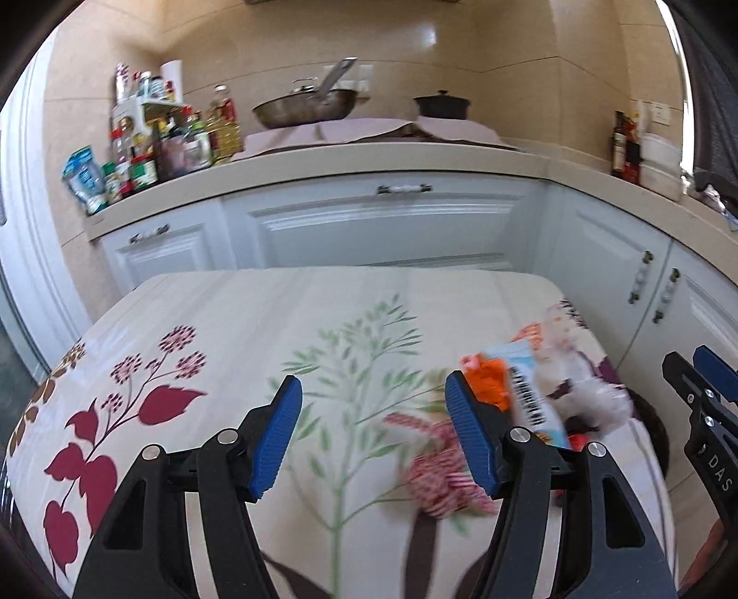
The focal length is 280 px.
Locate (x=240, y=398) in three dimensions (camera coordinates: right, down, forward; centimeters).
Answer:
(-11.7, 7.8, 22.0)

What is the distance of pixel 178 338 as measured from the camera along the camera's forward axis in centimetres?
29.3

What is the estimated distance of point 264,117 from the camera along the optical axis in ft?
2.014

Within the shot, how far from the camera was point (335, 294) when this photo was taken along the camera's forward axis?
35.8 cm

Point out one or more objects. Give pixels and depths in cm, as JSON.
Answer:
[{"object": "red-white striped wrapper", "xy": [443, 470], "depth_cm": 14.1}, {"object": "wok", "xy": [305, 108], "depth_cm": 57.8}, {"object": "floral tablecloth", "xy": [231, 323], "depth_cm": 31.5}, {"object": "barcode", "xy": [531, 401], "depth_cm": 17.2}]

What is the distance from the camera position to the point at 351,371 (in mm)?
247

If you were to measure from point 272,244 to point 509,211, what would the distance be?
1.926 feet

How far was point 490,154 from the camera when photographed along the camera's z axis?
53.2 cm

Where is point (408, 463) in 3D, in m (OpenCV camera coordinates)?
(0.024, 0.105, 0.171)

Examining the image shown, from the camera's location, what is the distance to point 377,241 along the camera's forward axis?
2.048ft

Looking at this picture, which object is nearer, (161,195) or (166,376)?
(166,376)

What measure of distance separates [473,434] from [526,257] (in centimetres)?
79.3

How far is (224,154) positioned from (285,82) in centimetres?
40.9

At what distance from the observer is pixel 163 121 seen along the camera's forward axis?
0.546 metres

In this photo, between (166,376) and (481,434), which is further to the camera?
(166,376)

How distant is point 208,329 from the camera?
1.009ft

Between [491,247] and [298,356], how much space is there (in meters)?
0.613
